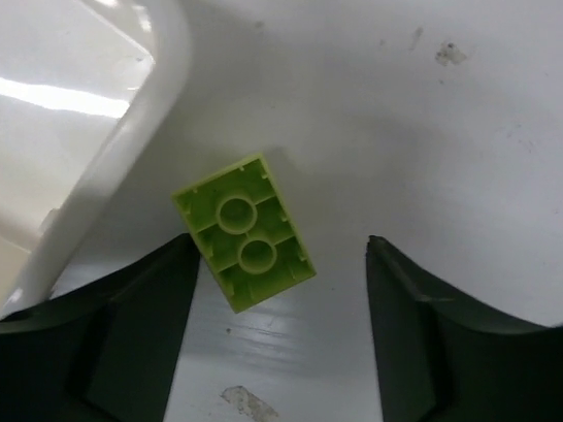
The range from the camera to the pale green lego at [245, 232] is 13.6cm.
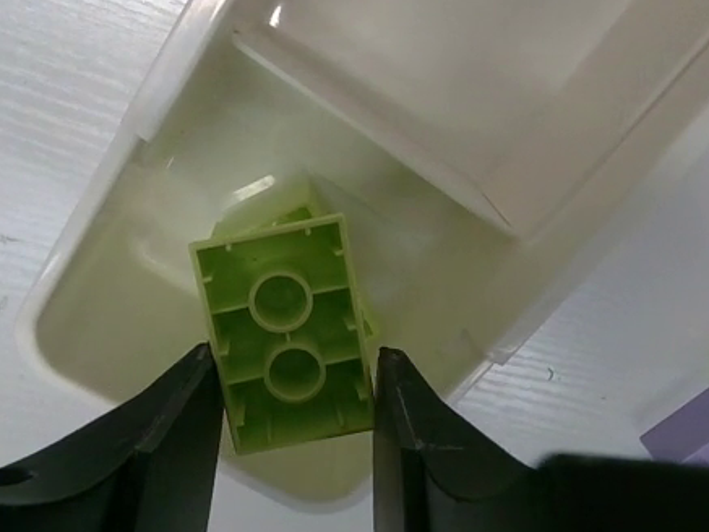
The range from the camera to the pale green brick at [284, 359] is 13.9cm.
